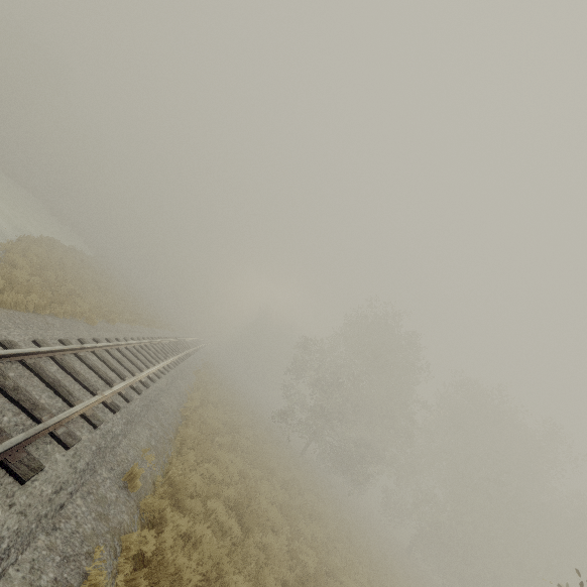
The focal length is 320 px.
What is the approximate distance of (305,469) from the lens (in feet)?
85.6

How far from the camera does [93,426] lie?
625 cm

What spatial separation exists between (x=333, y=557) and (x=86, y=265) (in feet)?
84.5

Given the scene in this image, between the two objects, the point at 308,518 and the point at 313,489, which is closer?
the point at 308,518

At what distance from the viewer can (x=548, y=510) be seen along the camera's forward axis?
27985 millimetres

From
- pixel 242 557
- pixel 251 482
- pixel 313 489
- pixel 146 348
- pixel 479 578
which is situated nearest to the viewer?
pixel 242 557

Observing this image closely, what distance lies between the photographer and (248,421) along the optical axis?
23795mm

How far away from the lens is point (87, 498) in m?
4.79

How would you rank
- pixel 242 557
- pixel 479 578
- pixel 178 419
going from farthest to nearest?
pixel 479 578 → pixel 178 419 → pixel 242 557

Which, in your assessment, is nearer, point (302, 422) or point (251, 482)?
point (251, 482)

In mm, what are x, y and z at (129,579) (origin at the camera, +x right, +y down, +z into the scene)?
(-2321, 4034, 4507)

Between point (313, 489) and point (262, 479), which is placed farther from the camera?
point (313, 489)

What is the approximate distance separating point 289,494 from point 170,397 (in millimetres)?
8173

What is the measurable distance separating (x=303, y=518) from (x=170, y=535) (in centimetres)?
1077

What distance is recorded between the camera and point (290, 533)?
1160 centimetres

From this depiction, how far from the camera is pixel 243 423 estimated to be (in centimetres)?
2276

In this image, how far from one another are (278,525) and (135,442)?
6.41 m
